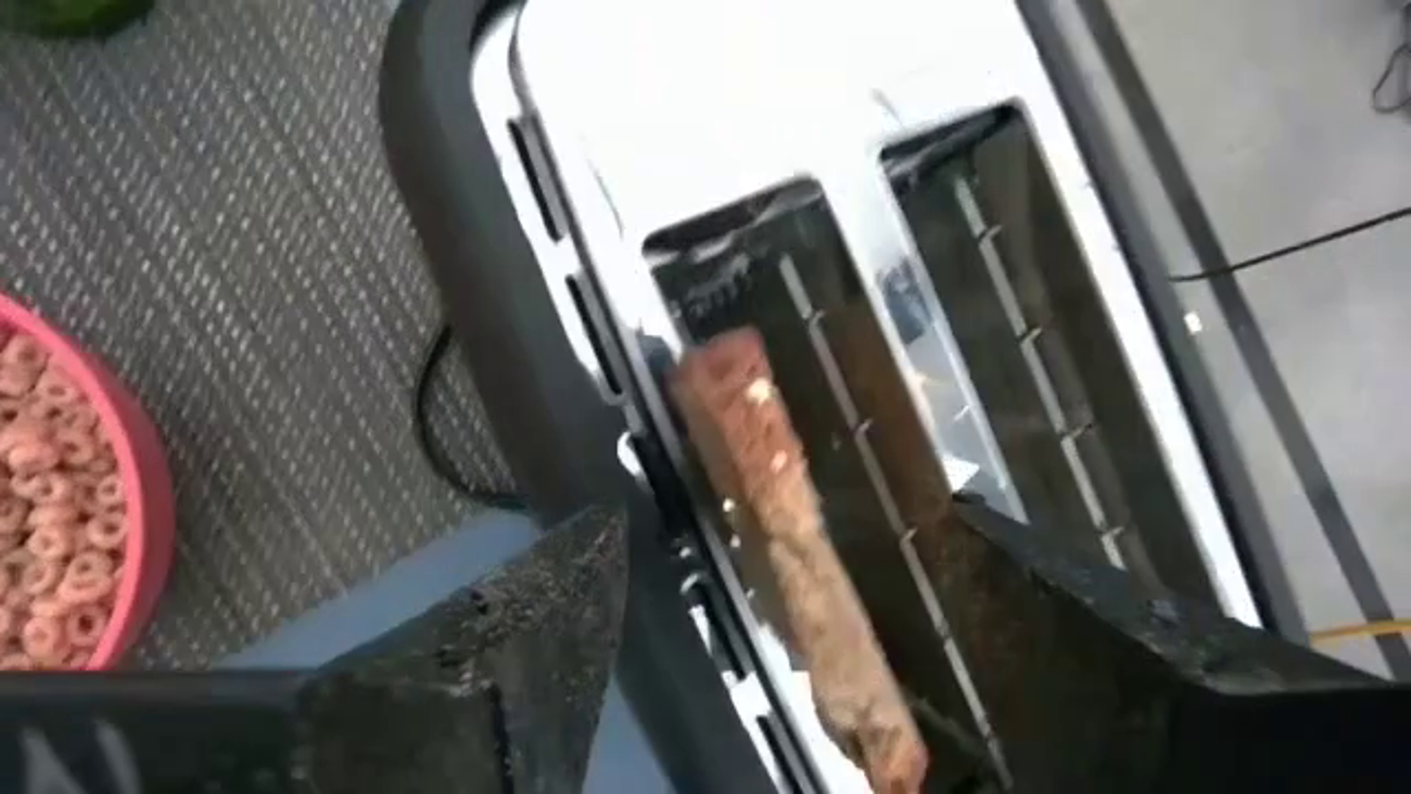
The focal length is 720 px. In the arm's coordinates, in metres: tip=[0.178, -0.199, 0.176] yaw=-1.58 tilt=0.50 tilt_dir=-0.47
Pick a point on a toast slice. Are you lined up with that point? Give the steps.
Toast slice: at (785, 530)
Spot straight below the gripper: (764, 518)
Offset right in the image ≈ 0.003 m
Offset up in the image ≈ -0.002 m
Image right, in the arm's axes = (cos(yaw), sin(yaw)) = (cos(-1.58), sin(-1.58)) = (-0.009, -1.000)
Image up, in the arm's axes = (-sin(yaw), cos(yaw)) = (1.000, -0.009)
Move = offset right * image right + offset up * image up = 0.003 * (-0.009, -1.000) + (-0.002) * (1.000, -0.009) = (-0.002, -0.003) m
Goal = tip + move = (0.178, -0.199) + (-0.002, -0.003) = (0.176, -0.202) m
Length of the move = sqrt((-0.002)^2 + (-0.003)^2) = 0.004 m
Lined up (within 0.02 m)? 0.004 < 0.02, so yes
